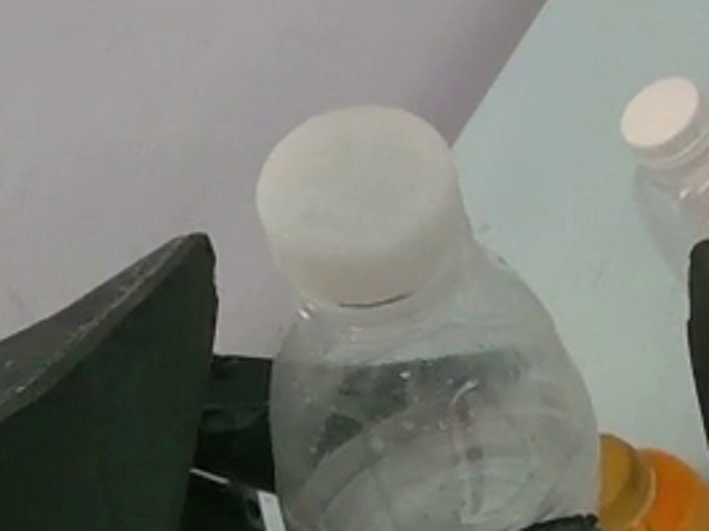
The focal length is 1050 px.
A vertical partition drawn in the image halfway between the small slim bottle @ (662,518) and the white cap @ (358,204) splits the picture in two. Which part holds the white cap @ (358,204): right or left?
left
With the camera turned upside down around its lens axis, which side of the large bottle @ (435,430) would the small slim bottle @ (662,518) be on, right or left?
left
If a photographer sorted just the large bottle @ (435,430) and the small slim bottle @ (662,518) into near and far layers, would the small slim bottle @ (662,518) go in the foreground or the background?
the background
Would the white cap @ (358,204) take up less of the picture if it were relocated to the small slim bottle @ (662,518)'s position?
yes
